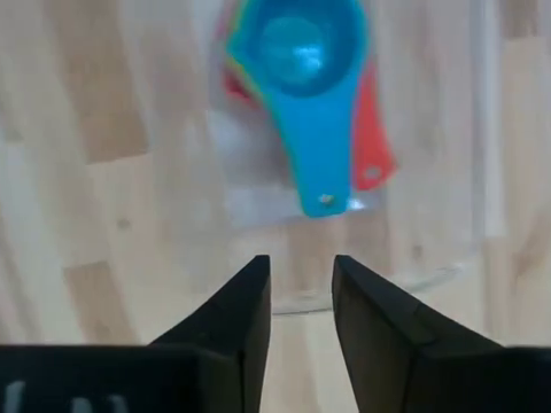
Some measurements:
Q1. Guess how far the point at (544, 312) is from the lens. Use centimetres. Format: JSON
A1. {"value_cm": 32.4}

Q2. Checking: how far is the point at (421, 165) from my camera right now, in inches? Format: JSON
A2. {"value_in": 11.4}

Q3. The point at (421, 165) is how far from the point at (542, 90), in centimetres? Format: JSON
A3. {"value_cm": 10.5}

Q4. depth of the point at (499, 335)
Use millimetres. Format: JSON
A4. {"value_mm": 326}

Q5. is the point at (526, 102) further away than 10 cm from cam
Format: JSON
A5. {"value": true}

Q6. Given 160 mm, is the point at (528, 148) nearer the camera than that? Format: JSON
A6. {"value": false}

